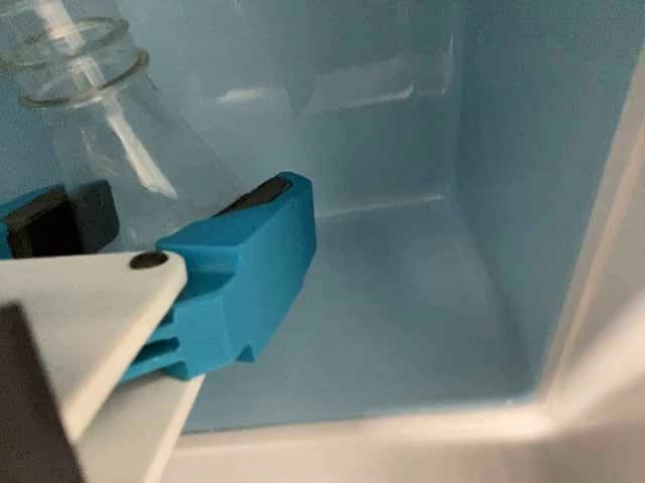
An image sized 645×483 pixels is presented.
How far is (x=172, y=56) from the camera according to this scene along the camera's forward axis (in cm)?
19.6

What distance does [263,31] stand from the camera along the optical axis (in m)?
0.19

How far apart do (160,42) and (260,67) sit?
0.144ft

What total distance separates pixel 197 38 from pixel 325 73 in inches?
2.24

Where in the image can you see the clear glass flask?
(82, 74)

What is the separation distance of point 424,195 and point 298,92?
8.0 centimetres

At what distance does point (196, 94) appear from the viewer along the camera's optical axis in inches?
8.09

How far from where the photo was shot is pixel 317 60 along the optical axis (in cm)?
19.4

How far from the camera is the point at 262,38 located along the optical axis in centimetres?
19.0

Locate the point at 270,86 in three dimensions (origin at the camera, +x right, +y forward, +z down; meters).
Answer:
(-0.022, 0.202, -0.072)

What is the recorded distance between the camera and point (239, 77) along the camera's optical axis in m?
0.20

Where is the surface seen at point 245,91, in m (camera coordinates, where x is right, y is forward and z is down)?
(-0.034, 0.203, -0.070)

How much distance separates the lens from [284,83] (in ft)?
0.66

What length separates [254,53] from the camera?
19.3 cm
